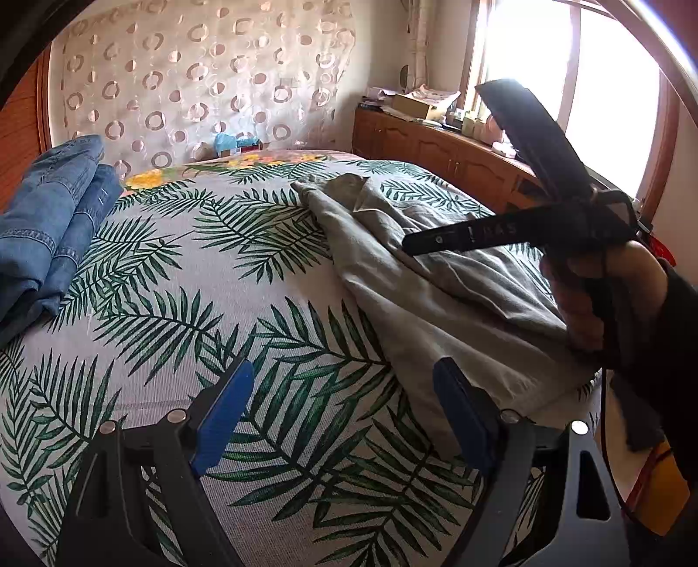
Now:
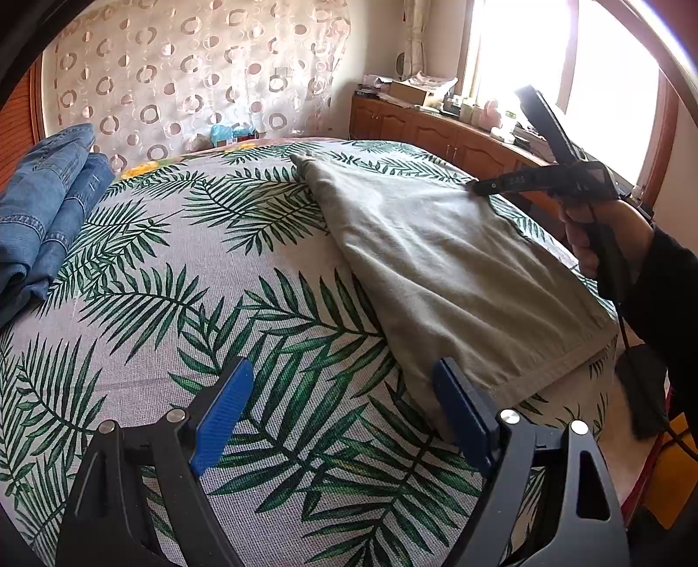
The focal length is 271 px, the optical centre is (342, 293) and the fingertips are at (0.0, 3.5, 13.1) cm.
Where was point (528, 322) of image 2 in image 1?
[521, 349]
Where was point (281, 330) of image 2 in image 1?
[293, 358]
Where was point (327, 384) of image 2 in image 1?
[335, 408]
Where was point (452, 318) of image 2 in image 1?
[451, 347]
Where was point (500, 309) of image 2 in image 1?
[496, 336]
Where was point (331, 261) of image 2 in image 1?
[338, 293]
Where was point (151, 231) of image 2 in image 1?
[162, 252]
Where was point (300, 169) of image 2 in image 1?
[302, 198]
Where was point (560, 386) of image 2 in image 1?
[549, 409]
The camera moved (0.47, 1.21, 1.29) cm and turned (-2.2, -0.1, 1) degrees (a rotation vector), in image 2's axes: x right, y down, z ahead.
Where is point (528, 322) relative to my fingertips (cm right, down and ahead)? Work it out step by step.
In image 1: (521, 349)
Lens distortion: too large to triangulate
Depth ~ 14.3 cm
Right of the camera ~ 12.0 cm
Down from the camera ~ 1.8 cm
Offset = (right, down, depth) - fingertips = (12.0, 1.8, 14.3) - (0.0, 3.5, 13.1) = (12.0, -1.7, 1.2) cm
Would closing now pinch that exact spot? no
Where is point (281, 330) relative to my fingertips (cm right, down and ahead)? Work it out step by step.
In image 1: (293, 358)
Lens distortion: small
Without the rotation = (293, 358) rotated by (2.2, 0.1, -1) degrees = (295, 348)
Shift in y = 348 - 330 = 18 px
Pixels from centre = 348 - 293 = 55 px
Depth = (focal length * move down - pixels from centre * move ahead) / shift = (271 * 1.21 - 55 * 1.29) / 18 = (327.91 - 70.95) / 18 = 256.96 / 18 = 14.3 cm
Right of the camera = (x - centre x) * depth / focal length = (281 - 342) * 14.3 / 271 = -3.2 cm
Down from the camera = (y - centre y) * depth / focal length = (330 - 293) * 14.3 / 271 = 2.0 cm
Offset = (right, down, depth) - fingertips = (-3.2, 2.0, 14.3) - (0.0, 3.5, 13.1) = (-3.2, -1.5, 1.2) cm
Would closing now pinch that exact spot? no
